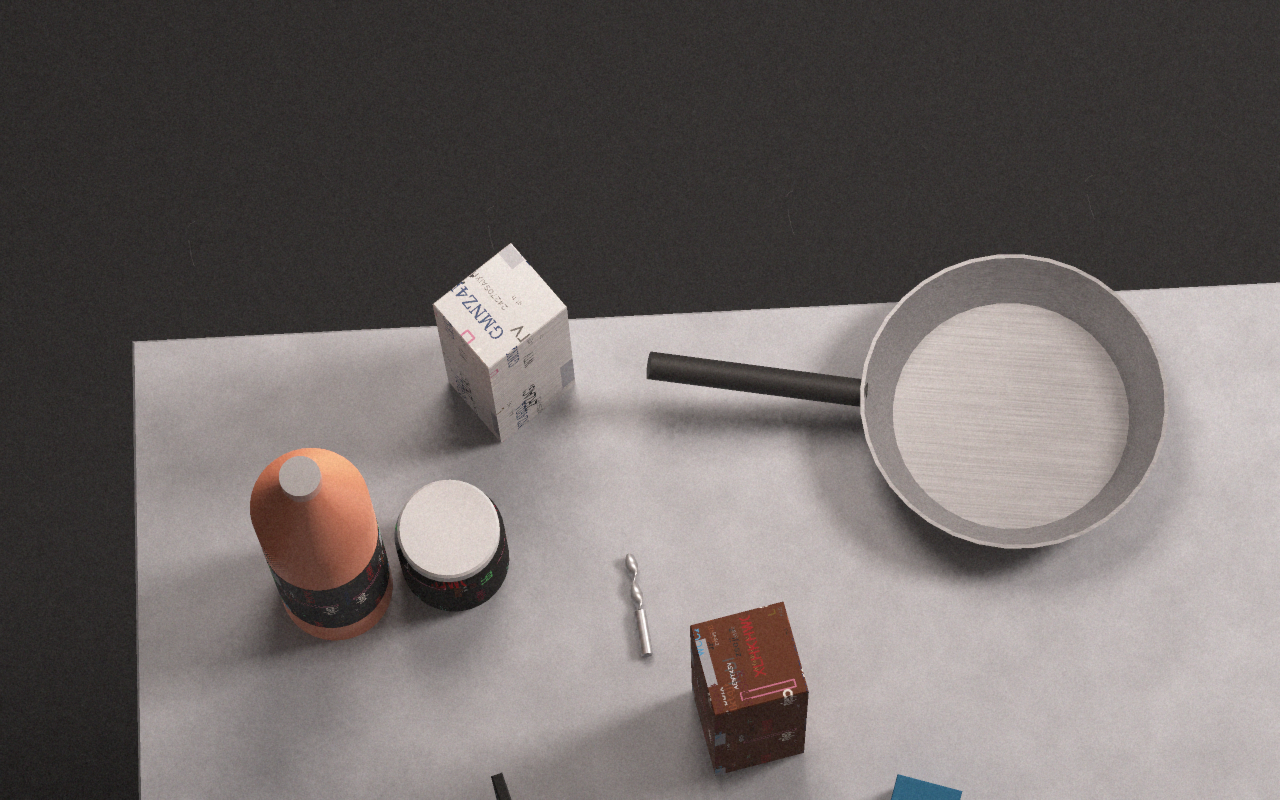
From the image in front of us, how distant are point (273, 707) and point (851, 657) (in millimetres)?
450

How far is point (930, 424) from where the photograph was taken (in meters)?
3.441

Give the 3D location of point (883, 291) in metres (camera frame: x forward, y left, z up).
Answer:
(4.241, -0.236, 0.105)

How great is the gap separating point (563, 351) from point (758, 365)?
0.183 metres

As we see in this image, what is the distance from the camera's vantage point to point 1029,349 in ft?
11.344

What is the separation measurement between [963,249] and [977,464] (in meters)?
0.846

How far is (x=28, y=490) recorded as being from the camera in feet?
13.774

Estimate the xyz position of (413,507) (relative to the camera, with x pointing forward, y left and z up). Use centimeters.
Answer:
(333.3, 17.3, -8.2)

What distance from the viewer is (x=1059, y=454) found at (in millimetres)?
3432

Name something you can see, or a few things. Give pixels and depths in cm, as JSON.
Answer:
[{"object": "box", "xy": [505, 342], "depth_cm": 326.5}]

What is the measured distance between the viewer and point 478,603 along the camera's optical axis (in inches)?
133.70

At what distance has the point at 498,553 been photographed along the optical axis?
334.0 cm

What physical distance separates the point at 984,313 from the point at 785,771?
1.321 ft

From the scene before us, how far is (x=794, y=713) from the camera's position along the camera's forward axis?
10.592 feet

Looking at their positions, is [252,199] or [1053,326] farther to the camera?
[252,199]

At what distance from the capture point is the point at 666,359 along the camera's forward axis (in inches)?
133.41
